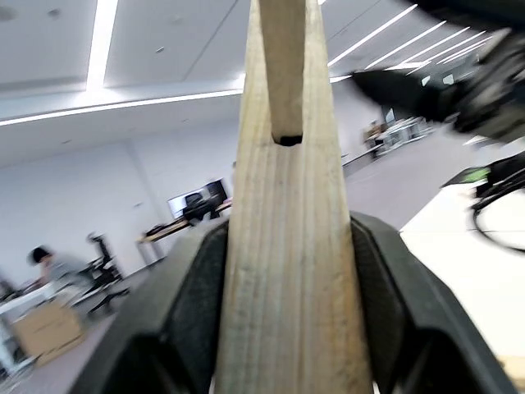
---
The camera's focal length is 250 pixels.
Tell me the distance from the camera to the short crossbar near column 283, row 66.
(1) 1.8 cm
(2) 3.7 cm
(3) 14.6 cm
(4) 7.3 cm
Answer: 4
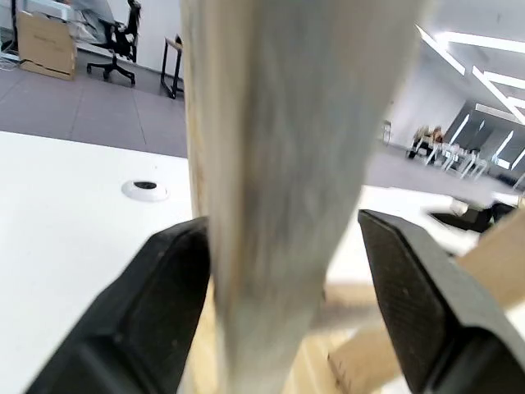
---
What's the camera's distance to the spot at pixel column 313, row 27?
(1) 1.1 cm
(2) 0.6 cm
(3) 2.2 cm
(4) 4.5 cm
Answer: 4
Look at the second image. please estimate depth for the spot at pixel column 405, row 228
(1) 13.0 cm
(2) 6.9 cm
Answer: 2
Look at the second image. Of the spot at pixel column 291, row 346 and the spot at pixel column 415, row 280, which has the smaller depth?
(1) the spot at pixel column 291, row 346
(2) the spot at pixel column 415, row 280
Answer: 2
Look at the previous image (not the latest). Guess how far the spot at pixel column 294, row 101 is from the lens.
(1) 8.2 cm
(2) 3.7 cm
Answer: 1
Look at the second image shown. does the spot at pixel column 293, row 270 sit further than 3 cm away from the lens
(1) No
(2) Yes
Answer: 2
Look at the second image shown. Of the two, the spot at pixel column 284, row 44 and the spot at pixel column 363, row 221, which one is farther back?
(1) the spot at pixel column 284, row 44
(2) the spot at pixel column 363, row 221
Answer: 2
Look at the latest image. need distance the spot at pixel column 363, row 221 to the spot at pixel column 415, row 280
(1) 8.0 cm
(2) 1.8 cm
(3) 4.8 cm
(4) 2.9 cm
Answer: 4
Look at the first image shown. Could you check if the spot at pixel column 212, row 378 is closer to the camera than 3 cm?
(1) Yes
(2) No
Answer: 2
